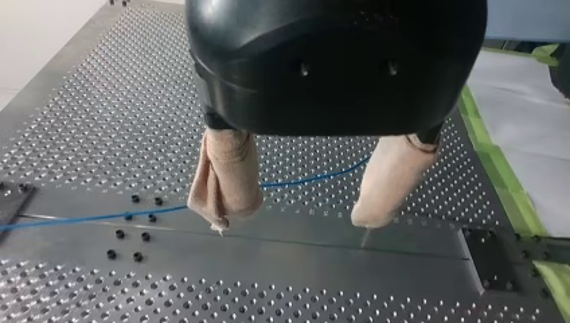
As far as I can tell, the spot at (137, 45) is 85.2 cm from the camera.
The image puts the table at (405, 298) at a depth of 48.3 cm.
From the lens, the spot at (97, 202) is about 53.2 cm away.
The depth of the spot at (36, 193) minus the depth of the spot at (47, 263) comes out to 7.0 cm.
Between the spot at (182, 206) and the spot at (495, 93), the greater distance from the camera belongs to the spot at (495, 93).
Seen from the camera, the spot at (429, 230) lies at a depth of 56.7 cm.
